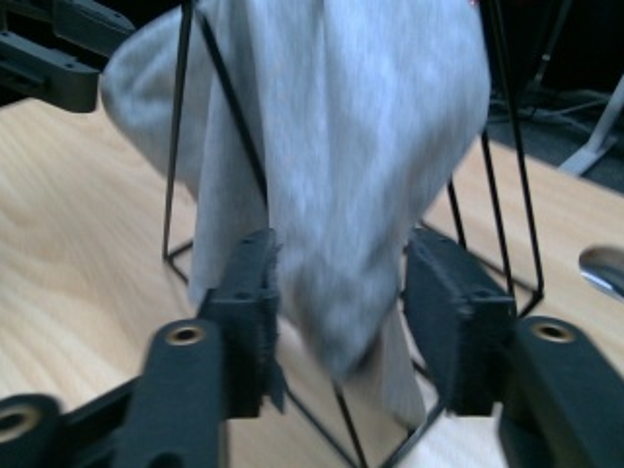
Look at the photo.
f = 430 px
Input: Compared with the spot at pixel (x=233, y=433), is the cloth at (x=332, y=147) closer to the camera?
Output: Yep.
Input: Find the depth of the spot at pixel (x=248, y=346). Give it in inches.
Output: 2.9 inches.
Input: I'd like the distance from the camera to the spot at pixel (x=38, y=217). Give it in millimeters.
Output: 322 millimeters.
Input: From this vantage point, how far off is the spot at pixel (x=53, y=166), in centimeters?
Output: 37.1 centimeters.
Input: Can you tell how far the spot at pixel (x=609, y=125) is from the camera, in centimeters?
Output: 137.0 centimeters.
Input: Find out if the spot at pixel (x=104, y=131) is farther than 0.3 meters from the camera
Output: Yep.
